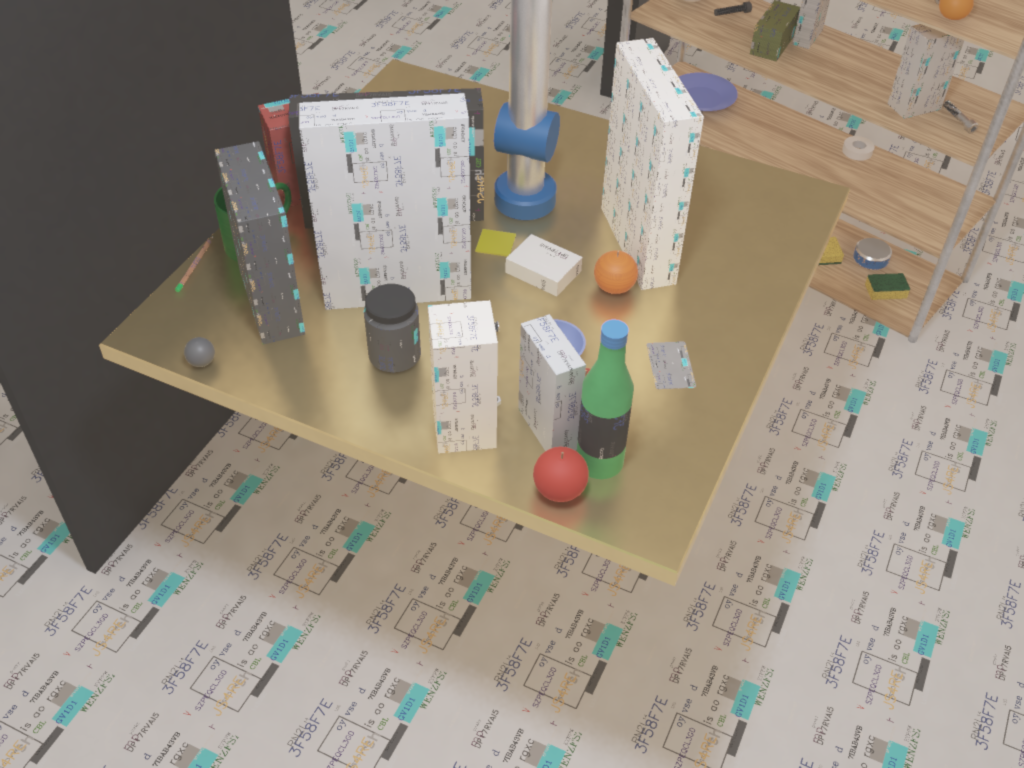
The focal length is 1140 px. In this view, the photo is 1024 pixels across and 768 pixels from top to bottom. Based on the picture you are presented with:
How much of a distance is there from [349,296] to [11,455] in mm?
1098

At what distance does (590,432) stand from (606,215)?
510 millimetres

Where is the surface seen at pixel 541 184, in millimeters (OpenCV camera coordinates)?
(45, -303, 1733)

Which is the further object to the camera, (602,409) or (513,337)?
(513,337)

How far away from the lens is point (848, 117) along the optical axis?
3.170 m

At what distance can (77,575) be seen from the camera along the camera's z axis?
2119mm

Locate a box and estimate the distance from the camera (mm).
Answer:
(389, 195), 1473 mm

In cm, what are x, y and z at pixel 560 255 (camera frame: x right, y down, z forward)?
(7.0, -18.6, 164.9)

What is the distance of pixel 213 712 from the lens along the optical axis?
6.360ft

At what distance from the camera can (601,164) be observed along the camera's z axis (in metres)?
1.847

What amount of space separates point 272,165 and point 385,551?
79.4 cm

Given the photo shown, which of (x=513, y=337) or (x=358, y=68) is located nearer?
(x=513, y=337)

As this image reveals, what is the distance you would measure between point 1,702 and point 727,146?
6.226 ft

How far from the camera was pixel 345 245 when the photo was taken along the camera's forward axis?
1.525 meters

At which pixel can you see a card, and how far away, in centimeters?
[670, 365], 154.2 centimeters

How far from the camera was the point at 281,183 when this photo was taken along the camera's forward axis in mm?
1678

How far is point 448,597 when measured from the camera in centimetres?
210.0

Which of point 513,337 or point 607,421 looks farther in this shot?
point 513,337

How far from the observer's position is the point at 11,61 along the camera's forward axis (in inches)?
60.38
